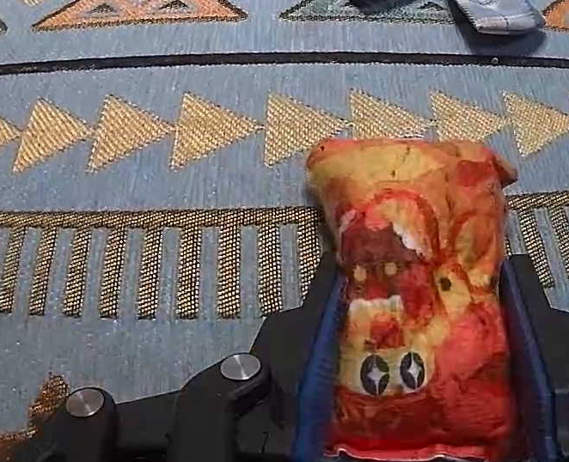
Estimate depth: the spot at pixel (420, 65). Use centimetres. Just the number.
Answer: 16.9
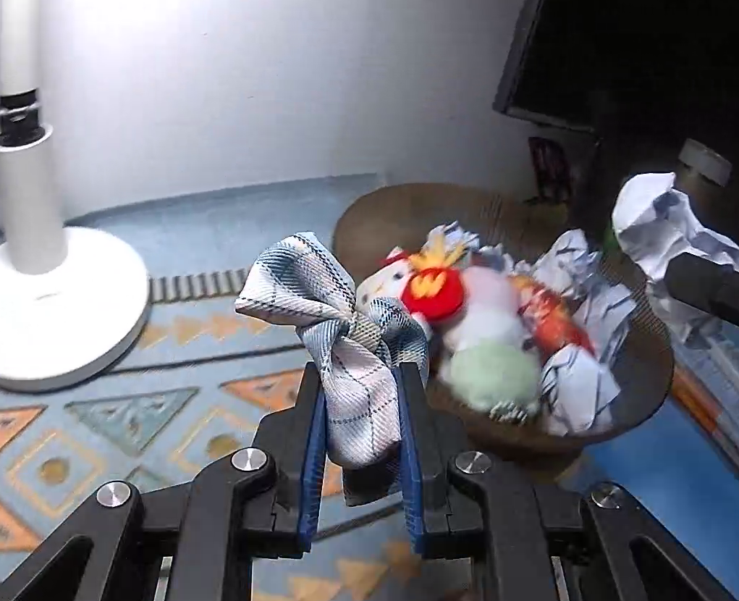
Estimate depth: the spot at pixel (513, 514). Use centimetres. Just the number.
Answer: 6.8
